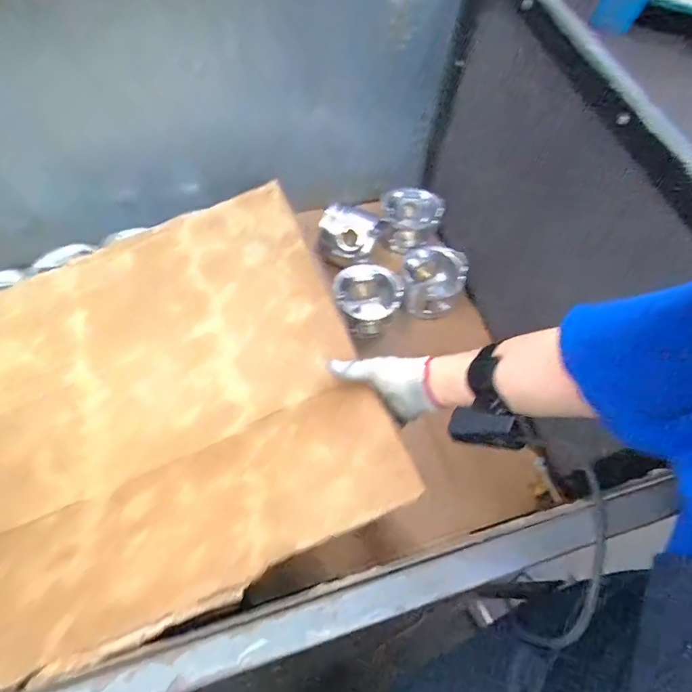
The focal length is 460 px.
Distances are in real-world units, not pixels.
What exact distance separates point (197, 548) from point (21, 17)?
650 millimetres

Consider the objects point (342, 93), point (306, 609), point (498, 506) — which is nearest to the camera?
point (306, 609)

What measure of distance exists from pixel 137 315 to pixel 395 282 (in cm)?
41.4

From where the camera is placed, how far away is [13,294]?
73.8cm

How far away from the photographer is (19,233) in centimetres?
80.2

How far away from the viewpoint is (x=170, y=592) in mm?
429

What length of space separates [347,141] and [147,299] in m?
0.704

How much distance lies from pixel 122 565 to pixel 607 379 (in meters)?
0.479

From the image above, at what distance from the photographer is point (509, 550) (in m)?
0.272

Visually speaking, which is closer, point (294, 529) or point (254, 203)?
point (294, 529)

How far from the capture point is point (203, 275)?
0.716 meters

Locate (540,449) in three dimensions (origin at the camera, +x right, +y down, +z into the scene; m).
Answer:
(0.331, 0.176, 0.788)

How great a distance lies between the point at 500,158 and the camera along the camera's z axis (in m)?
1.032

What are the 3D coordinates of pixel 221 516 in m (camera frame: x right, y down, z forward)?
(-0.131, 0.178, 0.485)

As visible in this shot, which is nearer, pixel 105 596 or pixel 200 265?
pixel 105 596

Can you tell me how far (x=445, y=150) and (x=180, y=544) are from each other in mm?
962

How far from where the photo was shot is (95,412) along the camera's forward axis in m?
0.626

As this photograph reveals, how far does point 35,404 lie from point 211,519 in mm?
336

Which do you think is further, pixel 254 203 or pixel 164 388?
pixel 254 203

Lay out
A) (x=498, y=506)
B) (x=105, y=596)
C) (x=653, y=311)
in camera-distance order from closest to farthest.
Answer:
1. (x=653, y=311)
2. (x=105, y=596)
3. (x=498, y=506)

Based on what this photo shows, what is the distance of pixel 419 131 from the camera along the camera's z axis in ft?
3.248

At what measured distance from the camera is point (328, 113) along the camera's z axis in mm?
1102

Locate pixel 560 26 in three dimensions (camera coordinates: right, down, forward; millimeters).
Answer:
(231, -343, 499)
